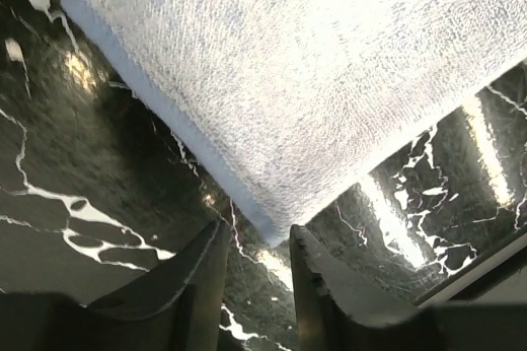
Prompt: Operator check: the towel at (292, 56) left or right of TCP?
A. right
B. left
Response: A.

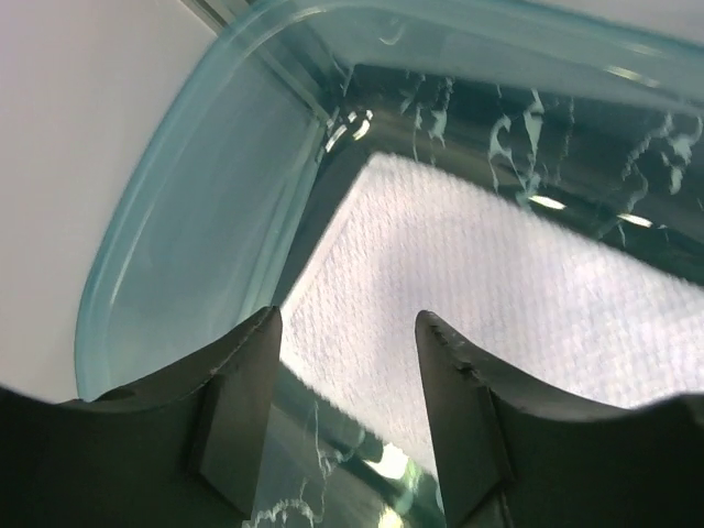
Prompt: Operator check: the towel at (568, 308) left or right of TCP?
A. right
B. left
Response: A.

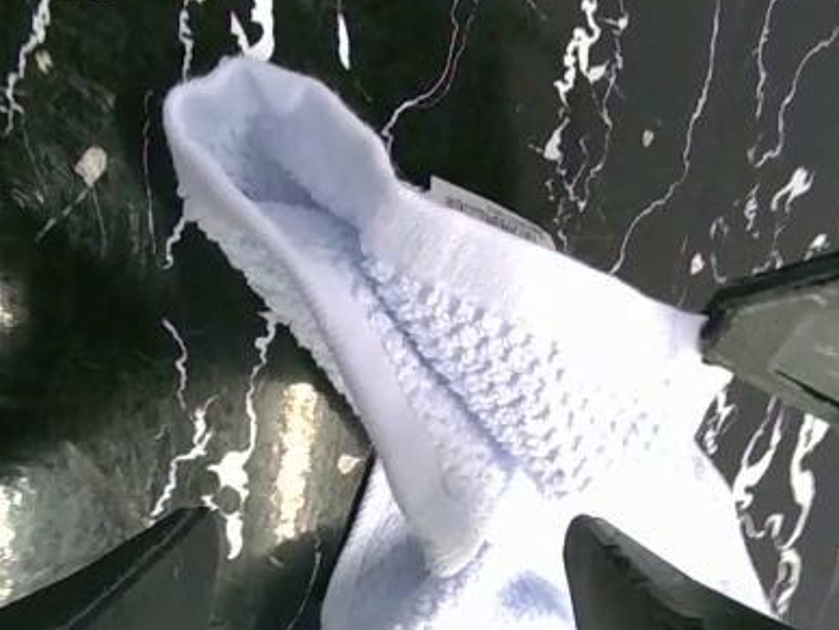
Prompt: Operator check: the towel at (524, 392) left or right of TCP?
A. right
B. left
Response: A.

